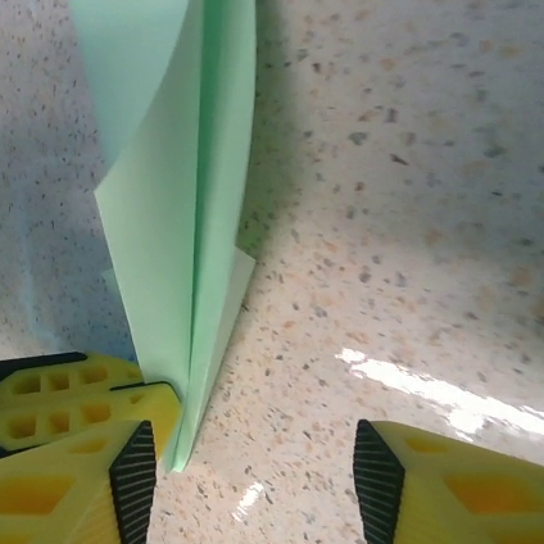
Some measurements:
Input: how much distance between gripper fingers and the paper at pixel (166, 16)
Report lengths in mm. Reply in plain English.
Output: The separation between the fingertips and the paper at pixel (166, 16) measures 132 mm.
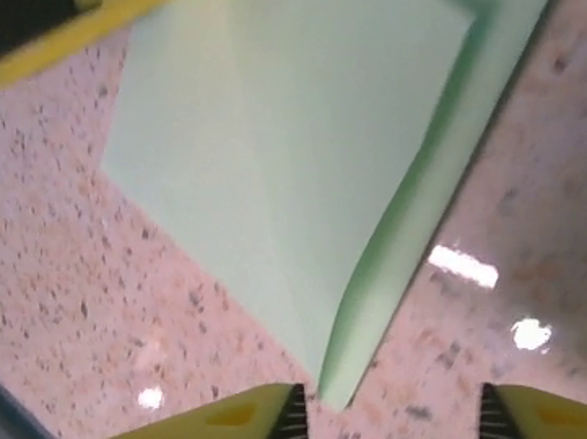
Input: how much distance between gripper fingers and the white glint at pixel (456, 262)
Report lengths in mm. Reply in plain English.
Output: The separation between the fingertips and the white glint at pixel (456, 262) measures 31 mm.
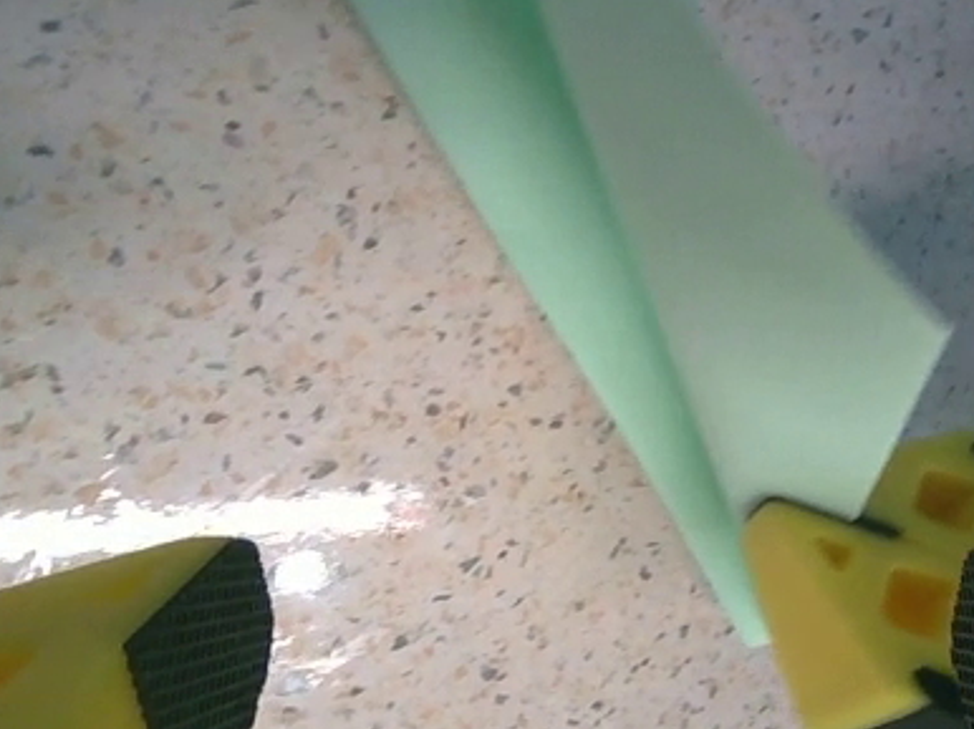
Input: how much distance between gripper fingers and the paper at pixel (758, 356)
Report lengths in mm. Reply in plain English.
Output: The separation between the fingertips and the paper at pixel (758, 356) measures 61 mm.
